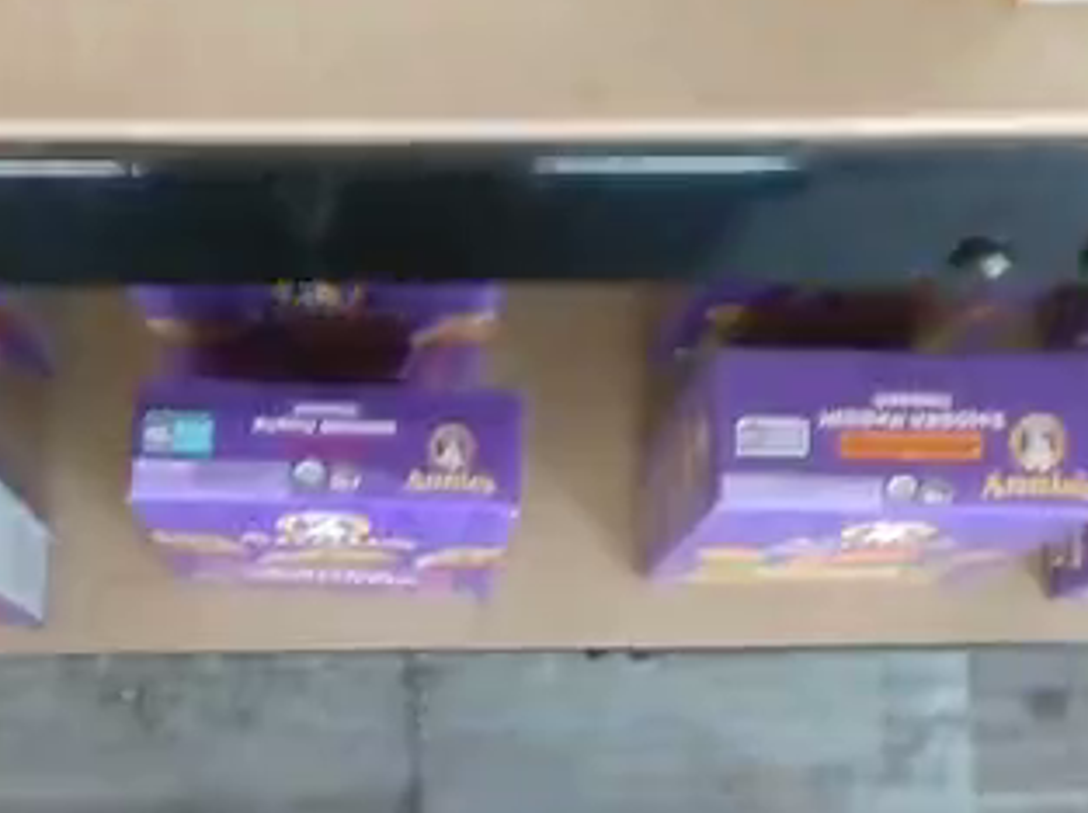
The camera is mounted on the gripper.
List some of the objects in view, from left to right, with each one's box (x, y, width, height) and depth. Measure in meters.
- purple box: [129, 379, 392, 215], 0.754 m
- purple box: [132, 281, 369, 108], 0.851 m

